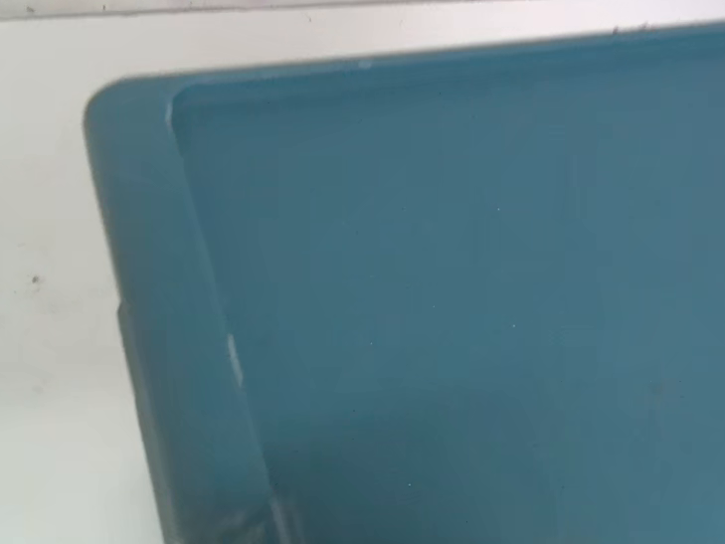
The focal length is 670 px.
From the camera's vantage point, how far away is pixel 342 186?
12.4 cm

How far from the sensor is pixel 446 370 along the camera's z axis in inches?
4.42

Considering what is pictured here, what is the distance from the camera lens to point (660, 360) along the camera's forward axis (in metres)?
0.125

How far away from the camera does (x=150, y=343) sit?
0.101 m

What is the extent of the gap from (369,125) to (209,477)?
7.0 centimetres

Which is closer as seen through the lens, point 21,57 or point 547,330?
point 547,330

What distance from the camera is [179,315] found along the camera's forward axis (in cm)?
10.3

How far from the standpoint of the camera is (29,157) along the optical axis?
0.367m

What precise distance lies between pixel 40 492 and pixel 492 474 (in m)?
0.257

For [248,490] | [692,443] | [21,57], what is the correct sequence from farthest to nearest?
[21,57], [692,443], [248,490]

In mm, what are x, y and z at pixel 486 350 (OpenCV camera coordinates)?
(22, 13, 116)

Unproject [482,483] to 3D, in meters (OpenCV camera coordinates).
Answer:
(0.019, 0.032, 0.104)

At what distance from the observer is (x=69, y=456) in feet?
0.990

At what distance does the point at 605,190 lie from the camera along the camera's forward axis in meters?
0.140

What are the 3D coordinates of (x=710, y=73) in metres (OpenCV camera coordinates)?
(0.083, -0.044, 0.164)

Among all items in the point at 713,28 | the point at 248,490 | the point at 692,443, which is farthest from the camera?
the point at 713,28

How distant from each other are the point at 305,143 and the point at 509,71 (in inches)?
1.99

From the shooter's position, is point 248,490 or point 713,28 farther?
point 713,28

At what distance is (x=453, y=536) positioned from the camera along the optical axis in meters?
0.099

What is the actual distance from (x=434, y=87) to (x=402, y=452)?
0.236 feet

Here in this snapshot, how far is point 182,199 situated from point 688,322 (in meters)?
0.098

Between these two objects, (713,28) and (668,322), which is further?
(713,28)

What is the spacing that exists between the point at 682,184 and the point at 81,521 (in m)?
0.271
